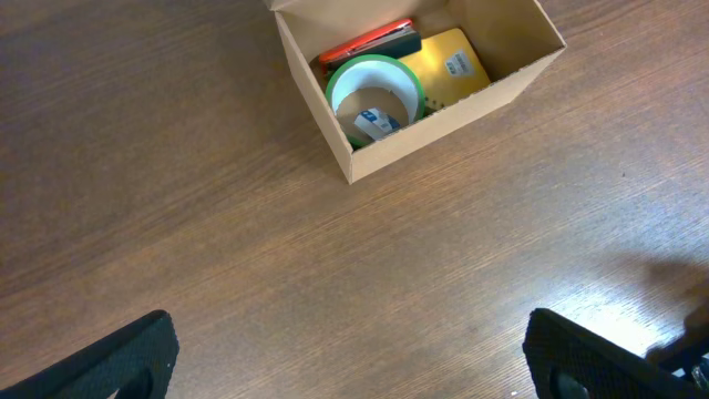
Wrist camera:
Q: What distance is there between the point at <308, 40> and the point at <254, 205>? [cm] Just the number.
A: 16.6
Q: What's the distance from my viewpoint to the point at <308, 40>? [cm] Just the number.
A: 33.4
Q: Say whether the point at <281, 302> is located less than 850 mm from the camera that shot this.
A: yes
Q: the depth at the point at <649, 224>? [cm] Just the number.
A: 35.9
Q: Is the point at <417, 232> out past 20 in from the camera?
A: no
